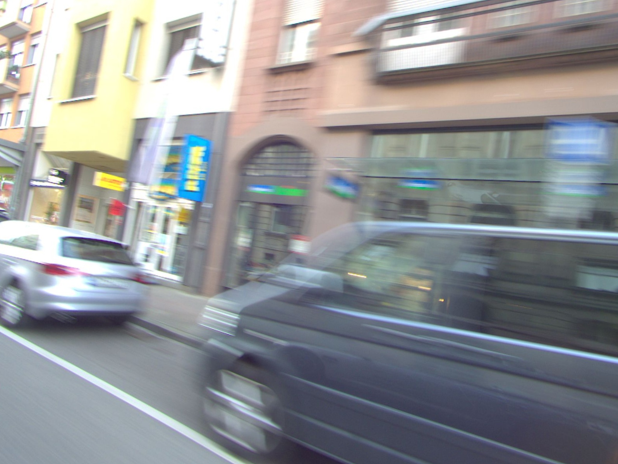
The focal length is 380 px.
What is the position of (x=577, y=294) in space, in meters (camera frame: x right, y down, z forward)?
(1.42, 0.32, 2.00)

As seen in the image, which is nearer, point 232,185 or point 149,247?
point 232,185

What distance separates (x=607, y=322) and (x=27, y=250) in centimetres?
674

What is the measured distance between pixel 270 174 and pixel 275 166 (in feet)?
0.80

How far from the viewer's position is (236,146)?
10.0m

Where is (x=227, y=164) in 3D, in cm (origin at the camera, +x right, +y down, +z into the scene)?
(-214, -170, 1013)

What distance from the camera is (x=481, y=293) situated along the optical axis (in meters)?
2.26

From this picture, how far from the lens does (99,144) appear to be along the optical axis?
11774 millimetres

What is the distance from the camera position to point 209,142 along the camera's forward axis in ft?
33.9

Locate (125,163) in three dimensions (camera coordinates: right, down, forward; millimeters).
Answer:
(-6018, -2169, 12666)

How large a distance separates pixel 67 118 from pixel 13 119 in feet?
24.0

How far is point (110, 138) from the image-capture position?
39.4 ft

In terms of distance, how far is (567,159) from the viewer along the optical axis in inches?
156

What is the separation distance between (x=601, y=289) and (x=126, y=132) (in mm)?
13283

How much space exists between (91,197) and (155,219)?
11.6ft

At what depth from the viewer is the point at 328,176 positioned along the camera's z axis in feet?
26.7

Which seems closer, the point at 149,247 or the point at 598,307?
the point at 598,307

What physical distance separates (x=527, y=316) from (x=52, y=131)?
15.6 m

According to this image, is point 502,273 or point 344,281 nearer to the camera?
point 502,273

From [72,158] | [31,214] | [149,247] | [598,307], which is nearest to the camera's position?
[598,307]

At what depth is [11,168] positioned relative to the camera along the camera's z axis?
17235 mm

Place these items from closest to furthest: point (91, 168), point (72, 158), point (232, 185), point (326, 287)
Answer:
point (326, 287) → point (232, 185) → point (72, 158) → point (91, 168)

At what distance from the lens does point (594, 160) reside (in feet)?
12.6
